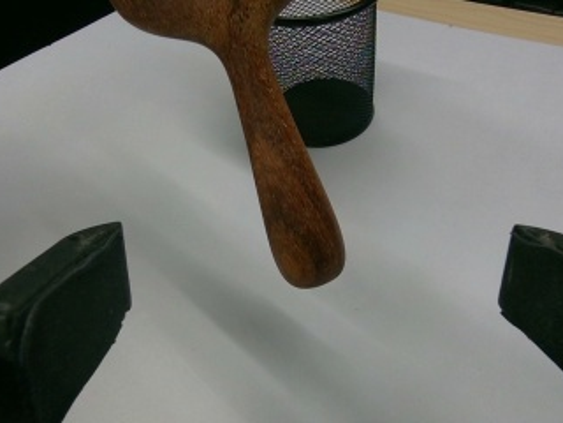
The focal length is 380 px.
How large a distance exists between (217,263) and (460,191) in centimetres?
16.0

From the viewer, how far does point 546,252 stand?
76 mm

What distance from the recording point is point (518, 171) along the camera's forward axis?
0.247 meters

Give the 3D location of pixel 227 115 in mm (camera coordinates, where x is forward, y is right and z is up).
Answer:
(331, -47, 83)

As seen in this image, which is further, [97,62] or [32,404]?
[97,62]

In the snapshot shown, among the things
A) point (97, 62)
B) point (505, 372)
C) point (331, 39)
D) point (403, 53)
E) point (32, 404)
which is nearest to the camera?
point (32, 404)

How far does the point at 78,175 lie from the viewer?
309 millimetres

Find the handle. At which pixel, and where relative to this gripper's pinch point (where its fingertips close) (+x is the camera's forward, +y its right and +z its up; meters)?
[285, 177], offset (0.034, -0.006, 0.019)

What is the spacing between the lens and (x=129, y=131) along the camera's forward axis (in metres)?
0.337

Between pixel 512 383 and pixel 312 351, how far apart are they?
92 millimetres

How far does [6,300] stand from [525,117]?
12.64 inches

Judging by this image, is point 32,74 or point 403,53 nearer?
point 403,53

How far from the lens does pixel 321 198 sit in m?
0.149

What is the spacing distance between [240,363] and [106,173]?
0.639 feet

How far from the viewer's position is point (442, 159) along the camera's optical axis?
0.263 m

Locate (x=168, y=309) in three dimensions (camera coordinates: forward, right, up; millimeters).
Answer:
(221, -66, -56)

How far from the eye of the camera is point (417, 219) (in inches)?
9.25

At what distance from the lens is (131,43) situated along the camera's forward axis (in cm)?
44.7

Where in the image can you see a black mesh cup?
(326,80)
